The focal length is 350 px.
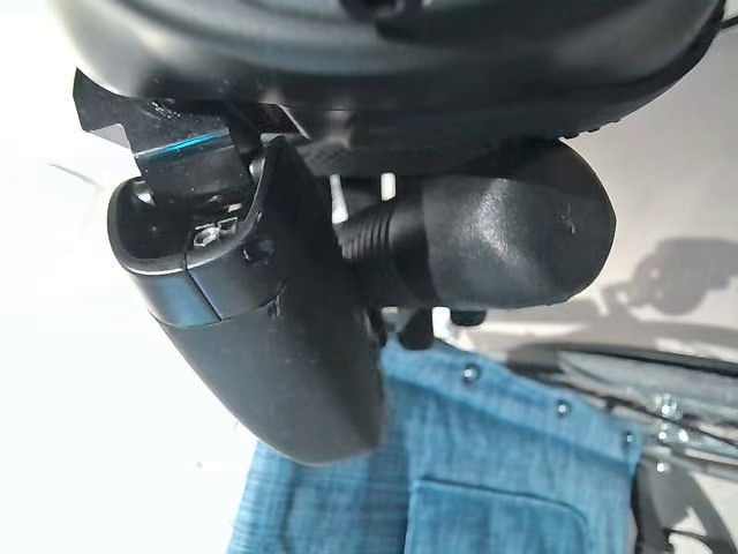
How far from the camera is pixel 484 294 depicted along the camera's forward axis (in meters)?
0.09

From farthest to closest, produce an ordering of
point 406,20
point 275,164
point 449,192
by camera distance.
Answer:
point 449,192, point 275,164, point 406,20

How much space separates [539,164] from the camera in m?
0.07

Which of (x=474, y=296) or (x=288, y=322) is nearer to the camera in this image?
(x=288, y=322)

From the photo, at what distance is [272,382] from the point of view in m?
0.07

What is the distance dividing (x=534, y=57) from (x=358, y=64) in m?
0.02

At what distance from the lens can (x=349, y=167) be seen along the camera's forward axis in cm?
9.1

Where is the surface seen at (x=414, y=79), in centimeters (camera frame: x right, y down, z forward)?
(0.6, -2.7, 4.4)

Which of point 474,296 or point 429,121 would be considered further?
point 474,296

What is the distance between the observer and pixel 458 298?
8.9 centimetres

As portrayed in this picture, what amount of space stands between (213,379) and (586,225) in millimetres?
82

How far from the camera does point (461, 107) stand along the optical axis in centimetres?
5.0

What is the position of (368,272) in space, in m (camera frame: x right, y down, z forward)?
(0.000, -0.005, 0.102)

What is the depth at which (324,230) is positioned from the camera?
2.82 inches

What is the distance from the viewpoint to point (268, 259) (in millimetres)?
59

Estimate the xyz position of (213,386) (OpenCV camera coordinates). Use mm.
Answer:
(-32, 20, 71)

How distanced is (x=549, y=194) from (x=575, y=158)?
2.1 centimetres

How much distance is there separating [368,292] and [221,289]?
4.9cm

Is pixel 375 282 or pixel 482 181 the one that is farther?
pixel 375 282

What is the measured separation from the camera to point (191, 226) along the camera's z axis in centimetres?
6.0

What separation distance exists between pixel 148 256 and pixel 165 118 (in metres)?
0.02

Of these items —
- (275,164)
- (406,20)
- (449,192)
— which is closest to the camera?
(406,20)
